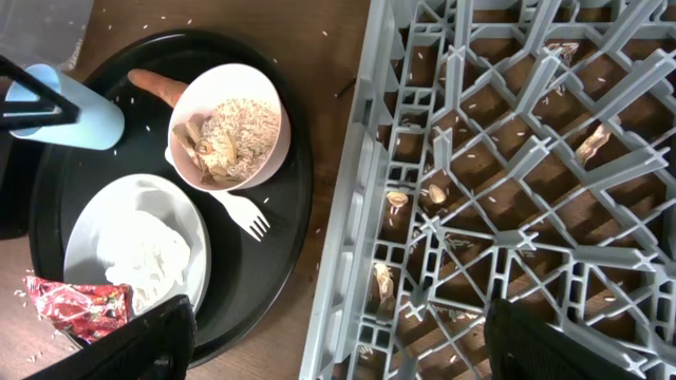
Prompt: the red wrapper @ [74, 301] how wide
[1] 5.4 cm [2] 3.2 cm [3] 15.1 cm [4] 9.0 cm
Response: 1

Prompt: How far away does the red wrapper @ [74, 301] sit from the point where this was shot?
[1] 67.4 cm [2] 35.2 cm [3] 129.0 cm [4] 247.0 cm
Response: 2

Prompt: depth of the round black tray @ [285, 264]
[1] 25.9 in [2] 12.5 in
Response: 2

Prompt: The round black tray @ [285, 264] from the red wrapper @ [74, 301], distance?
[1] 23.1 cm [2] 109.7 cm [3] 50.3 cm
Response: 1

